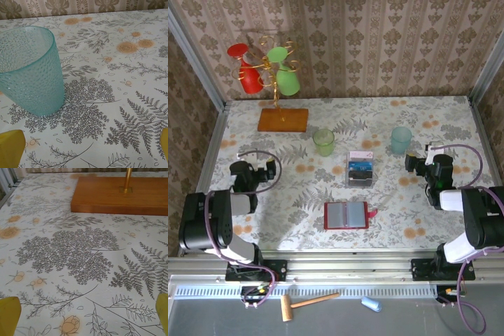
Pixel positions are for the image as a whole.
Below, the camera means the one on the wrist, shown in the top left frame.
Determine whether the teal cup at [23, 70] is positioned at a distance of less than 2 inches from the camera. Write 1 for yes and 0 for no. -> 0
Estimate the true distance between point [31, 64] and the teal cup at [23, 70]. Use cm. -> 0.8
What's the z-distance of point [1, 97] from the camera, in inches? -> 8.8
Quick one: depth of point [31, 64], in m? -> 0.114
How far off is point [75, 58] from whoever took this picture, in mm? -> 267
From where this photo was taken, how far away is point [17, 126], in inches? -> 7.4
